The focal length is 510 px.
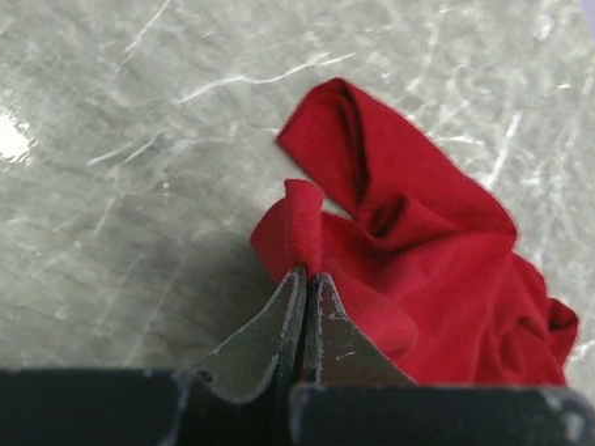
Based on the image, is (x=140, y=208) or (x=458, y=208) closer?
(x=140, y=208)

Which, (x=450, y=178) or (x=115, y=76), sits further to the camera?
(x=450, y=178)

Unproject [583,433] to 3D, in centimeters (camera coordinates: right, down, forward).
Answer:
(1.8, 1.3, 3.0)

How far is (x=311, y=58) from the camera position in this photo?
0.325m

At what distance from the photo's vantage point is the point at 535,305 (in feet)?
1.439

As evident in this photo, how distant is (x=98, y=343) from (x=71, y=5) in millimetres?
162

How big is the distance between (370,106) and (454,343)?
0.565 ft

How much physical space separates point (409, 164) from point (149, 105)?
0.557 feet

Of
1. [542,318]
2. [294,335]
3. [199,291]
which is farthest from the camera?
[542,318]

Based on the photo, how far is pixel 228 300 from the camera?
0.980ft

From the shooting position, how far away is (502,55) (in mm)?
443

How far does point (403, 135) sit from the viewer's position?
341mm

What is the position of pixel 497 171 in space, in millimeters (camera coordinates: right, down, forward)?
(179, -46, 445)

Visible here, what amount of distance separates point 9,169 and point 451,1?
0.337 meters

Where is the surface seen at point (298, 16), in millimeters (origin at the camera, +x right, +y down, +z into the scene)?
(1, -128, 317)

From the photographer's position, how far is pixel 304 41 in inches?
12.60

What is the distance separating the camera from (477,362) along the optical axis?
383 mm

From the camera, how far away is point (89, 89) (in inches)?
9.89

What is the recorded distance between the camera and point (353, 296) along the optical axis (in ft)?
0.866

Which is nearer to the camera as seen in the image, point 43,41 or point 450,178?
point 43,41

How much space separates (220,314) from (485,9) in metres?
0.338

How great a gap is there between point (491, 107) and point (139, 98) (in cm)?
30.4

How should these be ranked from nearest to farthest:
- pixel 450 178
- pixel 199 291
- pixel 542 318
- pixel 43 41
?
pixel 43 41 < pixel 199 291 < pixel 450 178 < pixel 542 318
